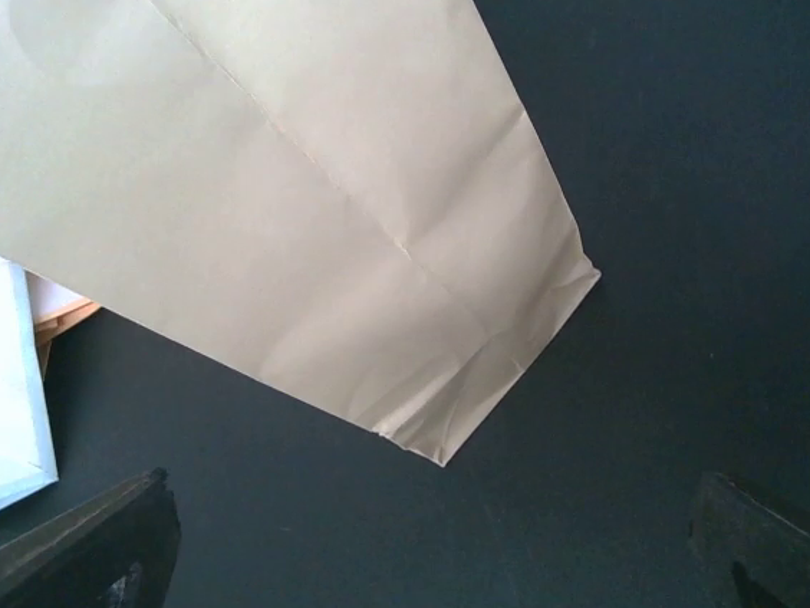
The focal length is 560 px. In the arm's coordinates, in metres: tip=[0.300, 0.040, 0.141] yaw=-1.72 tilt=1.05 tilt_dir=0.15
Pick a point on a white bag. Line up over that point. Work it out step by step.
White bag: pixel (282, 161)
Where the gripper would land: (607, 569)
Offset right in the image ≈ -0.028 m
Offset up in the image ≈ 0.075 m
Image right, in the arm's axes = (cos(yaw), sin(yaw)) = (cos(-1.72), sin(-1.72)) = (-0.149, -0.989)
Image up, in the arm's axes = (-sin(yaw), cos(yaw)) = (0.989, -0.149)
Move = offset right × image right + offset up × image up = -0.028 × (-0.149, -0.989) + 0.075 × (0.989, -0.149) = (0.078, 0.017) m
Goal = tip + move = (0.300, 0.040) + (0.078, 0.017) = (0.378, 0.057) m
Distance to move = √(0.078² + 0.017²) = 0.080 m
Lined up already (within 0.02 m)? 0.080 ≥ 0.02, so no
